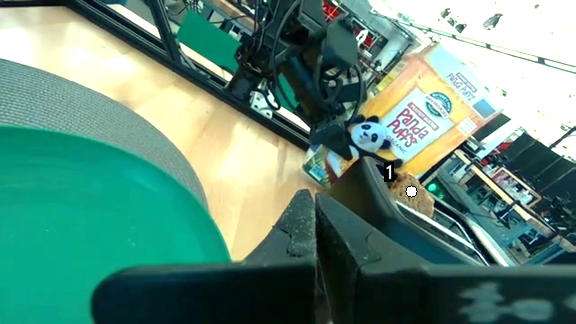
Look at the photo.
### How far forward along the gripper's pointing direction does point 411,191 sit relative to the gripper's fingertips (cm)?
18.6 cm

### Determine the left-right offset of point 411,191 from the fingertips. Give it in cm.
right 12.3 cm

